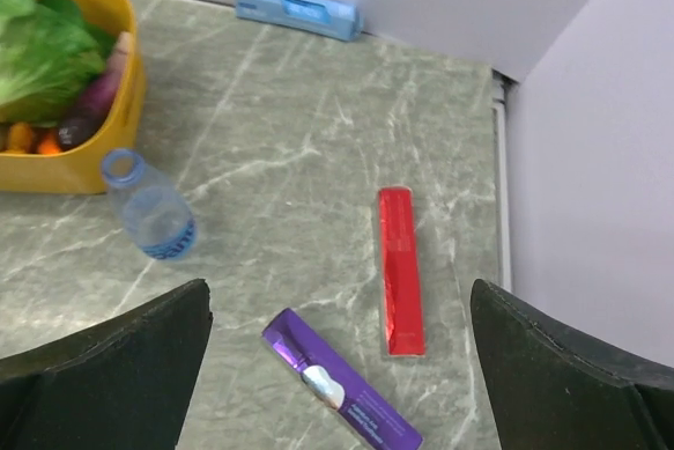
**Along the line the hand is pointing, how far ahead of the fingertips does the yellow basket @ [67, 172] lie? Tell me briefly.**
23.5 cm forward.

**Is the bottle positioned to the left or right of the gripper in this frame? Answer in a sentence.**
It's left for the bottle.

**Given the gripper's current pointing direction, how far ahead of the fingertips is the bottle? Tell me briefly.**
Approx. 18.9 cm.

